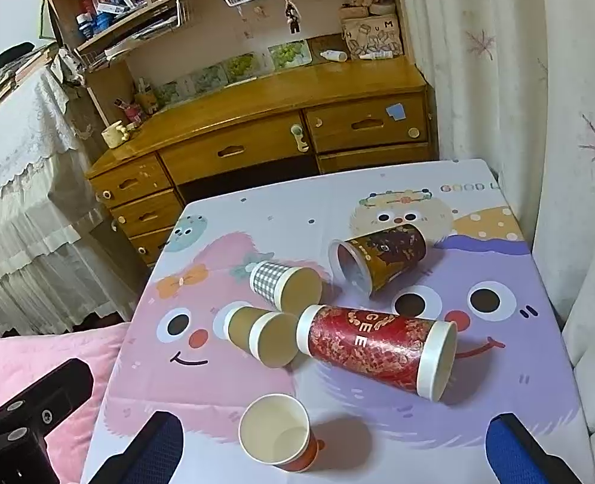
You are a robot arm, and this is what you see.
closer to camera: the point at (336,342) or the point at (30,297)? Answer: point at (336,342)
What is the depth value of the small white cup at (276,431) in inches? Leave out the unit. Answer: 14.7
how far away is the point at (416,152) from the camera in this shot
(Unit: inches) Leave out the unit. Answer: 44.8
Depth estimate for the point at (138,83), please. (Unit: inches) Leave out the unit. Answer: 65.6
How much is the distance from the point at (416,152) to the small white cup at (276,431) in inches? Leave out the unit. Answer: 39.6
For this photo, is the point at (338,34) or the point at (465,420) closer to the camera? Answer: point at (465,420)
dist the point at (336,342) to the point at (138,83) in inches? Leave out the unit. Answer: 71.2
